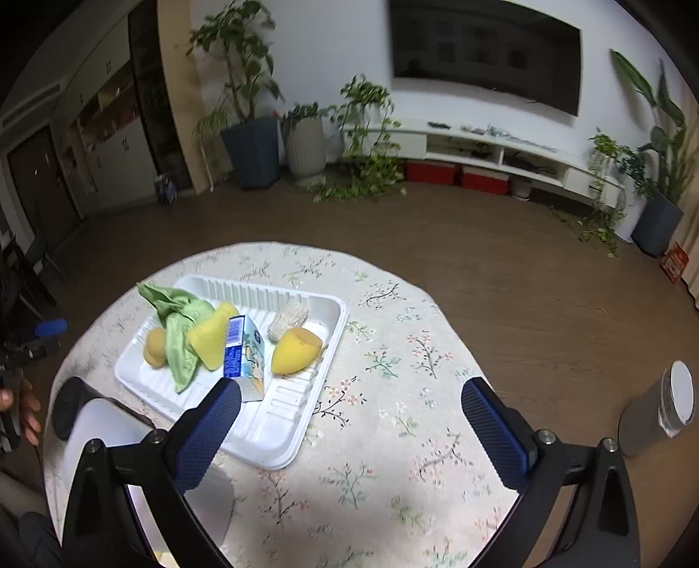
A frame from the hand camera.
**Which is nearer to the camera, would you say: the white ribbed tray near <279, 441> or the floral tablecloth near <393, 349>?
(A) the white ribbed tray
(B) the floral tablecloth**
A

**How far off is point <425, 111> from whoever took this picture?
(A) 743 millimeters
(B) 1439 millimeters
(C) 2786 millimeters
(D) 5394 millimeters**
B

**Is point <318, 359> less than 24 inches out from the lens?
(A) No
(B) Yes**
B

